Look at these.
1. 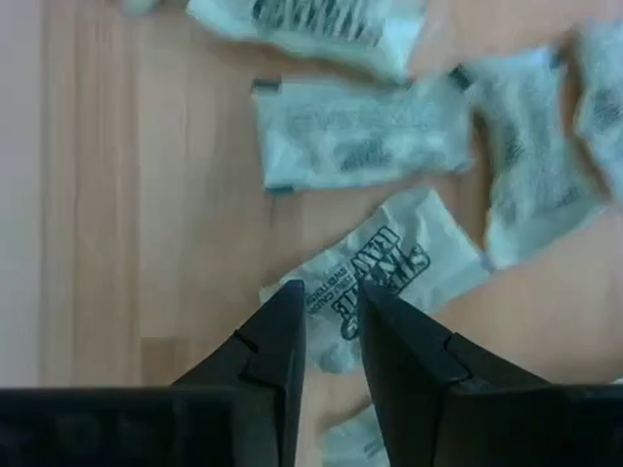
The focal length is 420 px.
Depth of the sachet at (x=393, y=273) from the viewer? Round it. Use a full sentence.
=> The z-distance from the camera to the sachet at (x=393, y=273) is 12cm.
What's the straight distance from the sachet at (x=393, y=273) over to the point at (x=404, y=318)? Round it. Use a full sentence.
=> Measured in 3D, the distance from the sachet at (x=393, y=273) to the point at (x=404, y=318) is 3cm.
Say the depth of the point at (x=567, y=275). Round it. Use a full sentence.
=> The point at (x=567, y=275) appears at a camera distance of 12cm.
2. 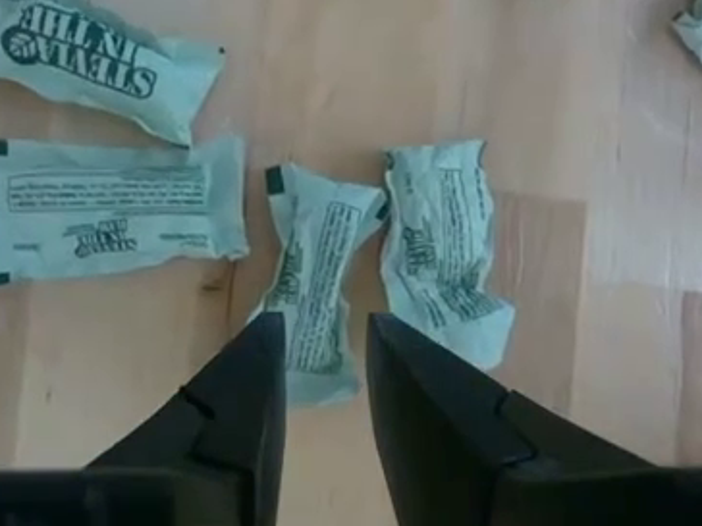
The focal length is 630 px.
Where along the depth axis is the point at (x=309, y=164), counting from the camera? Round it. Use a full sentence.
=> In camera coordinates, the point at (x=309, y=164) has a depth of 15cm.
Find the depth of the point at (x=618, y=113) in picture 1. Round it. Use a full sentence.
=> The point at (x=618, y=113) in picture 1 is at a depth of 12cm.
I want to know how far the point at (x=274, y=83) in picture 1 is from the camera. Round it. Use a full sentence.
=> The distance from the camera to the point at (x=274, y=83) in picture 1 is 11cm.
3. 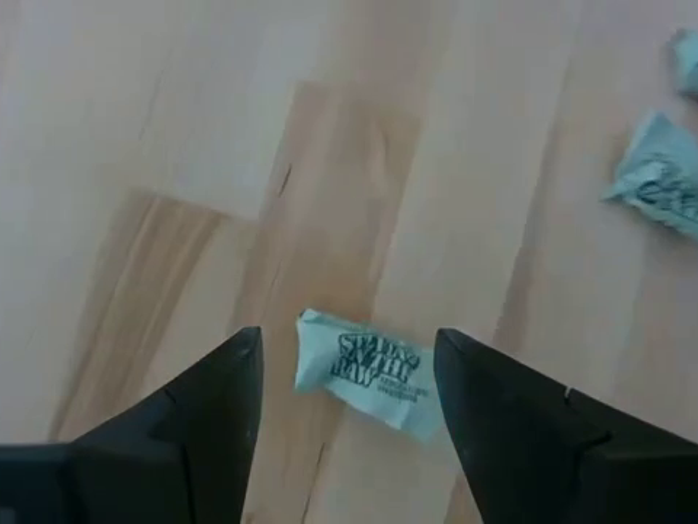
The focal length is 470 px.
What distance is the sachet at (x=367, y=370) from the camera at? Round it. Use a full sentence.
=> The camera sees the sachet at (x=367, y=370) at a depth of 15cm.
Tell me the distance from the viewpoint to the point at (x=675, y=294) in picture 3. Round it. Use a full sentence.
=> As far as I can tell, the point at (x=675, y=294) in picture 3 is 18cm from the camera.
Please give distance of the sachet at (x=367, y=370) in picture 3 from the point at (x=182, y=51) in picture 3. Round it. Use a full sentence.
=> A string stretched from the sachet at (x=367, y=370) in picture 3 to the point at (x=182, y=51) in picture 3 would measure 12cm.
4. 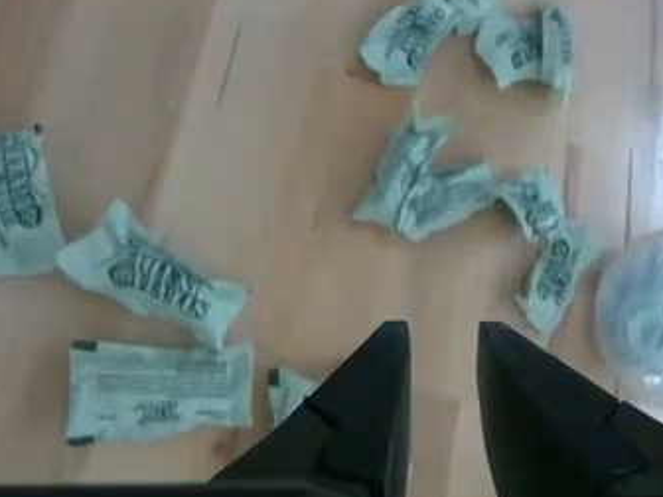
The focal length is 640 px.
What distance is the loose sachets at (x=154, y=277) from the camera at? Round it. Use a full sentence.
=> The camera sees the loose sachets at (x=154, y=277) at a depth of 21cm.
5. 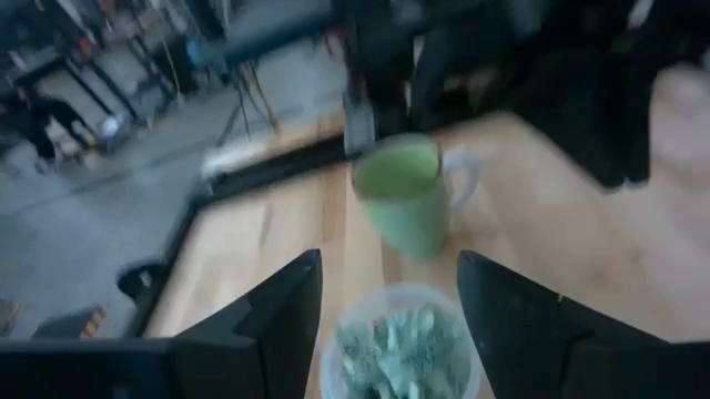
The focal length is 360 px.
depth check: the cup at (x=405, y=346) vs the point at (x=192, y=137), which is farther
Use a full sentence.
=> Looking at the cup at (x=405, y=346) and the point at (x=192, y=137), the one further back is the point at (x=192, y=137).
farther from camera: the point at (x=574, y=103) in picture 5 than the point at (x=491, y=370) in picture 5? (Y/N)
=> Y
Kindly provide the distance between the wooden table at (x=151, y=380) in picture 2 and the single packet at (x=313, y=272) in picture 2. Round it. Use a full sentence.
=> Going straight from the wooden table at (x=151, y=380) in picture 2 to the single packet at (x=313, y=272) in picture 2 covers 4cm.
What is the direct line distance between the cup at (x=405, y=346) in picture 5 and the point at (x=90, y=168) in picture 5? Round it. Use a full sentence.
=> Going straight from the cup at (x=405, y=346) in picture 5 to the point at (x=90, y=168) in picture 5 covers 399cm.
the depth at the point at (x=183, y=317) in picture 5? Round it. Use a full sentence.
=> The camera sees the point at (x=183, y=317) in picture 5 at a depth of 43cm.
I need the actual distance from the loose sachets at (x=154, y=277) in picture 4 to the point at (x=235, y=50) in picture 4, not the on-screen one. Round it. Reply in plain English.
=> Straight-line distance, the loose sachets at (x=154, y=277) in picture 4 to the point at (x=235, y=50) in picture 4: 9cm.
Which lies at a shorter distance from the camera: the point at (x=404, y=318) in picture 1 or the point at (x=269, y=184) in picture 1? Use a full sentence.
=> Of the point at (x=404, y=318) in picture 1 and the point at (x=269, y=184) in picture 1, the one in front from the camera's view is the point at (x=404, y=318) in picture 1.
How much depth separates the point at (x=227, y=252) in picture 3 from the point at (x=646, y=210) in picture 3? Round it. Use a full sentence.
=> The difference in camera distance, the point at (x=646, y=210) in picture 3 minus the point at (x=227, y=252) in picture 3, is 2cm.
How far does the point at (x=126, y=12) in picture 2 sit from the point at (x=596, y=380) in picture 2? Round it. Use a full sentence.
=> Measured in 3D, the distance from the point at (x=596, y=380) in picture 2 to the point at (x=126, y=12) in picture 2 is 15cm.
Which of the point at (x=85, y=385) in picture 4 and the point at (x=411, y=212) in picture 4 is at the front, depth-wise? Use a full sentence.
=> Comparing the point at (x=85, y=385) in picture 4 with the point at (x=411, y=212) in picture 4, the nearer to the camera is the point at (x=85, y=385) in picture 4.
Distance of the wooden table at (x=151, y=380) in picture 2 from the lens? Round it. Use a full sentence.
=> The camera sees the wooden table at (x=151, y=380) in picture 2 at a depth of 14cm.
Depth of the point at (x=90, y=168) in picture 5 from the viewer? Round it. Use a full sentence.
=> Measured from the camera, the point at (x=90, y=168) in picture 5 is 330cm away.
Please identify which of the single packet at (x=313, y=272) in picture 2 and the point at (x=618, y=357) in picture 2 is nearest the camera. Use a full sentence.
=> Weighing the single packet at (x=313, y=272) in picture 2 against the point at (x=618, y=357) in picture 2 for camera distance, the nearer is the single packet at (x=313, y=272) in picture 2.
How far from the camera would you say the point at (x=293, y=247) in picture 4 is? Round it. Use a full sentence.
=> The distance between the lens and the point at (x=293, y=247) in picture 4 is 25cm.
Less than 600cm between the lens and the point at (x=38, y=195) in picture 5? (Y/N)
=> Y
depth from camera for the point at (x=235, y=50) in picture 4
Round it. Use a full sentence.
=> The camera sees the point at (x=235, y=50) in picture 4 at a depth of 25cm.
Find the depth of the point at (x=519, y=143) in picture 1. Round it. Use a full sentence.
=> Along the camera's viewing axis, the point at (x=519, y=143) in picture 1 is 11cm out.
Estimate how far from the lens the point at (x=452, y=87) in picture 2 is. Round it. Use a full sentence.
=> The point at (x=452, y=87) in picture 2 appears at a camera distance of 16cm.
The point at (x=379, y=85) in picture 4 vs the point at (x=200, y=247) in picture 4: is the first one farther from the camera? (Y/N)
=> Y
